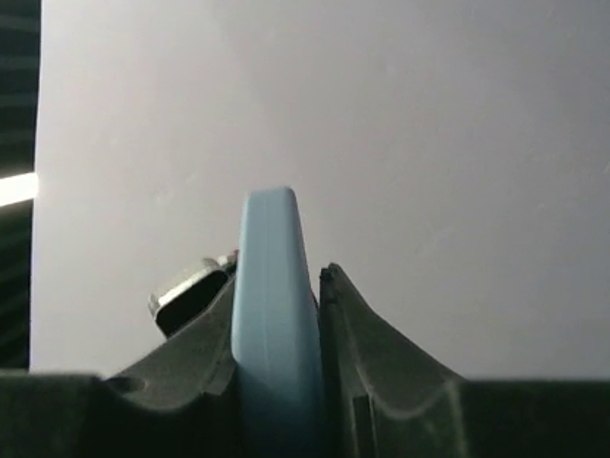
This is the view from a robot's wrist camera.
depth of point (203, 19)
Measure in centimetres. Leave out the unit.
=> 75.1
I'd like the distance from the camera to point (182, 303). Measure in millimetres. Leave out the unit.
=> 287
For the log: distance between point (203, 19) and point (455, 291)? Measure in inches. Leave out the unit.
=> 19.1
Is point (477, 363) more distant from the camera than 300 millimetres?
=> Yep.
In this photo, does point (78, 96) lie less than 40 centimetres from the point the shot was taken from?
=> Nope.
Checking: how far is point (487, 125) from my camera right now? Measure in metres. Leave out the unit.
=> 0.675
